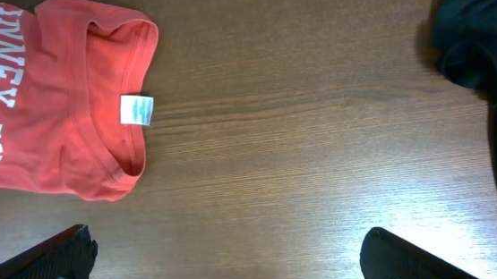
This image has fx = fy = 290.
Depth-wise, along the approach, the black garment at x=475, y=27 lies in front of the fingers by 0.25 m.
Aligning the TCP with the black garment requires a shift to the right.
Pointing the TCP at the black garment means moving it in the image up.
